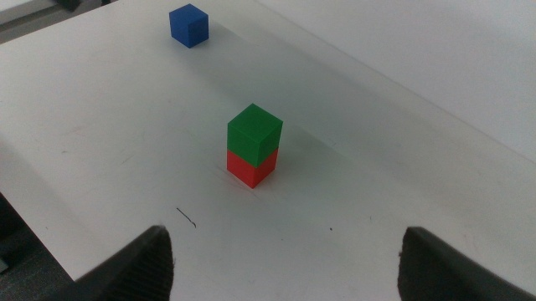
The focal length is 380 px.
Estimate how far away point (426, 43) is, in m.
0.645
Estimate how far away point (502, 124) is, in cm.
63.1
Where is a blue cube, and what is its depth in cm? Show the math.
Location: (188, 19)
Endpoints: (170, 25), (208, 25)
Size in pixels = 208 − 170 = 38 px
True size ≈ 6.8 cm
Depth = focal length × true size / size in pixels = 380 × 6.8 / 38 = 68.0 cm
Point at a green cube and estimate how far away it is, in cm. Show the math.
Location: (254, 129)
Endpoints: (232, 119), (275, 148)
Size in pixels = √((275 − 232)² + (148 − 119)²) = 52 px
True size ≈ 6.8 cm
Depth = focal length × true size / size in pixels = 380 × 6.8 / 52 = 49.7 cm
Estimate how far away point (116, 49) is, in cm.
66.8
